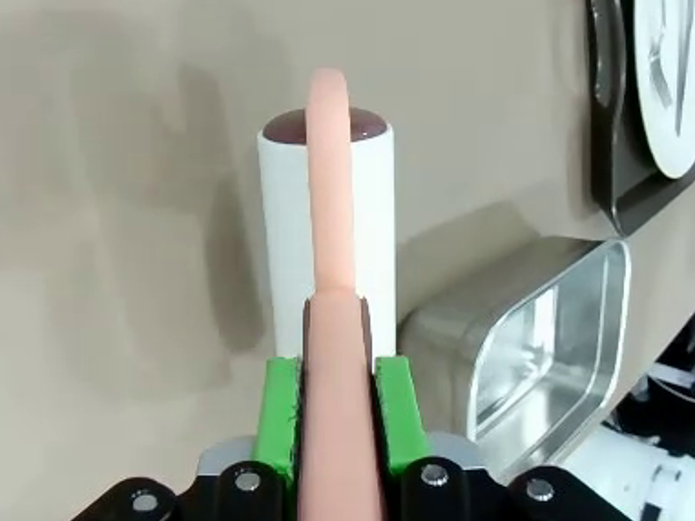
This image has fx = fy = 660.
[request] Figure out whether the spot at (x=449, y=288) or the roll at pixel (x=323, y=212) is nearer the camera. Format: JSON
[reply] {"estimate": "roll at pixel (x=323, y=212)"}
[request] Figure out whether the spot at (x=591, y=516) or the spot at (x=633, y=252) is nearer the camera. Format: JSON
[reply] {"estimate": "spot at (x=591, y=516)"}
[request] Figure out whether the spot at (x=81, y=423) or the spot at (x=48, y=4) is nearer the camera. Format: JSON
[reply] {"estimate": "spot at (x=48, y=4)"}
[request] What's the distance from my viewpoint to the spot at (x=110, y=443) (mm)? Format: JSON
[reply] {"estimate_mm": 229}
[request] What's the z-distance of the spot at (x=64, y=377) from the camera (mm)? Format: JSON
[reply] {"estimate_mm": 212}
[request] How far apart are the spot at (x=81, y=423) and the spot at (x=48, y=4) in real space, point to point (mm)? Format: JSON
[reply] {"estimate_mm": 143}
